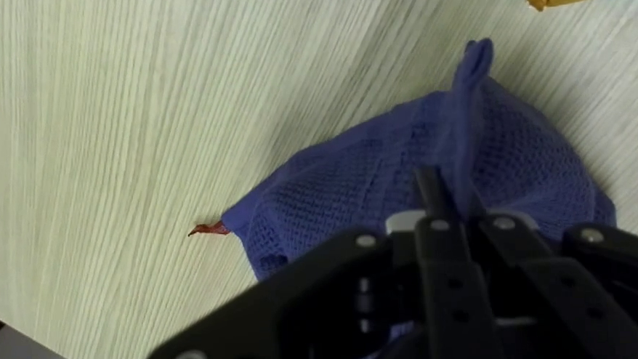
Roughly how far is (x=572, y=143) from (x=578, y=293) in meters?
0.239

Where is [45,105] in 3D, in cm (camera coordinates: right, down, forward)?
(-22.4, -6.1, 44.5)

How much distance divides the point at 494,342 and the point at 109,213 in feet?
1.532

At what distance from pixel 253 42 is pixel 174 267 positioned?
25.3 cm

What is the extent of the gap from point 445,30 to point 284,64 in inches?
4.19

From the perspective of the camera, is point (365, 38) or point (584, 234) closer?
point (584, 234)

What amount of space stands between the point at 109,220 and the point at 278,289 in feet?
1.432

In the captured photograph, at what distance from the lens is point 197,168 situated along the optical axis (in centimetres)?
42.4

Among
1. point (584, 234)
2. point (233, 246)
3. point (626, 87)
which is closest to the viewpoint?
point (584, 234)

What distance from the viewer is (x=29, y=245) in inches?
22.60

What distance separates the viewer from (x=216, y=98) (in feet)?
1.239

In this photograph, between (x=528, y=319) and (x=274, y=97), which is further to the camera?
(x=274, y=97)

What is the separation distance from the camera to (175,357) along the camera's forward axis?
89mm

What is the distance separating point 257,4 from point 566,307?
11.08 inches

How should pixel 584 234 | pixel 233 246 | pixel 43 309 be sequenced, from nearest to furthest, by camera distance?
pixel 584 234 < pixel 233 246 < pixel 43 309

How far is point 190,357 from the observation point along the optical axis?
3.51 inches

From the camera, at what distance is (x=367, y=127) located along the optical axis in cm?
32.9

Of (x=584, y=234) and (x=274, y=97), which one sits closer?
(x=584, y=234)

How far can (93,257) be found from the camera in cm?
54.5

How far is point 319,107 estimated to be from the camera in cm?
35.1

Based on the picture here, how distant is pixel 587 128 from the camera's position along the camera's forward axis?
0.971 ft

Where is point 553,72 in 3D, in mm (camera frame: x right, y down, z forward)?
(130, -59, 285)

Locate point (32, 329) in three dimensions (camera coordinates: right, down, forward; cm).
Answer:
(-34.7, 18.1, 67.6)
